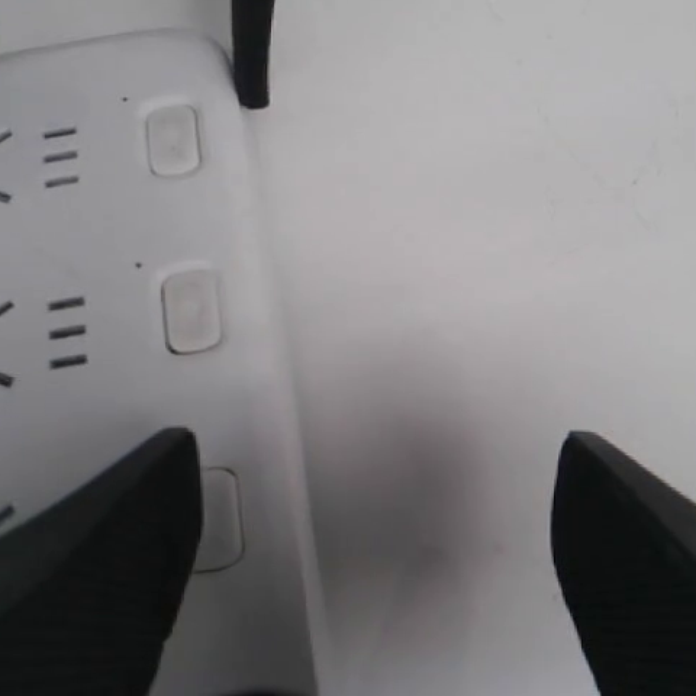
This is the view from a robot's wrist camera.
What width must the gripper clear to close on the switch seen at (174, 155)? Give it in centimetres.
About 1.1cm across.

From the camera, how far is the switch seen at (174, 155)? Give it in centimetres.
Roughly 15.8cm from the viewpoint.

